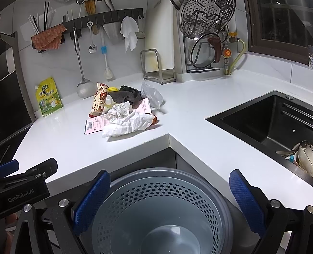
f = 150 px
The segment joining the grey perforated trash bin at (159, 225) and the black sink at (285, 123) has a length of 58.9 cm.
The segment joining the spot at pixel (140, 19) and the spot at pixel (69, 65) has a length of 43.4 cm.
The segment joining the spot at pixel (264, 146) and the spot at pixel (236, 16) has a length of 74.6 cm.
The segment joining the spot at pixel (46, 114) and the spot at pixel (180, 197) has a length of 72.9 cm.
Of the black sink at (285, 123) and the spot at pixel (180, 197), the shallower in depth is the spot at pixel (180, 197).
Between the spot at pixel (264, 146) and the grey perforated trash bin at (159, 225), the lens is nearest to the spot at pixel (264, 146).
From where the picture was taken, the spot at pixel (236, 16) is about 53.6 cm away.
The distance between the lens and the spot at pixel (46, 114) is 61.3 cm.
